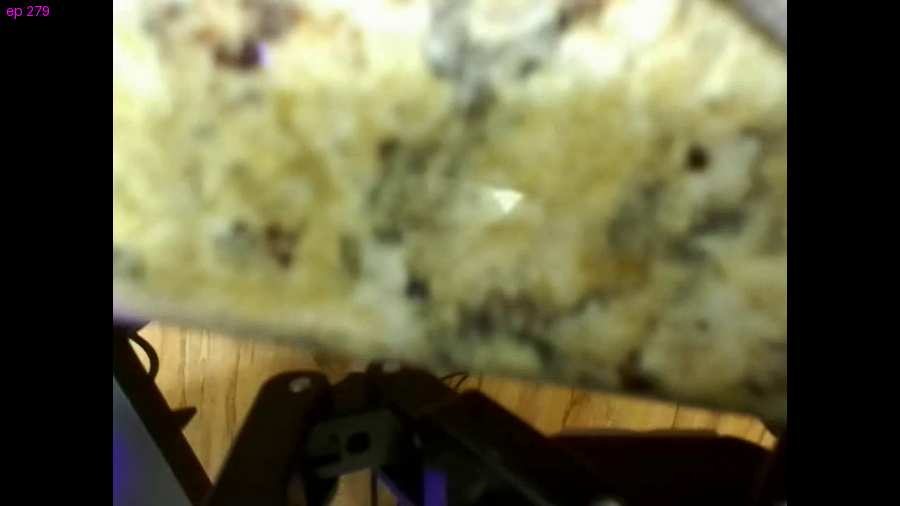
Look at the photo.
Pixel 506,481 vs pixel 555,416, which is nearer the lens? pixel 506,481
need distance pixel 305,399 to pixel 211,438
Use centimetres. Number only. 108.7
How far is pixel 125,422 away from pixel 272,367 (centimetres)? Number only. 83.7
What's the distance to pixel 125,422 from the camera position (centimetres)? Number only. 19.5
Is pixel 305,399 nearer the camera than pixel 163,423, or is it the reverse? pixel 305,399
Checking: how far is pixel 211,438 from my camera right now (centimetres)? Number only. 104.2
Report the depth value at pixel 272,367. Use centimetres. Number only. 99.0
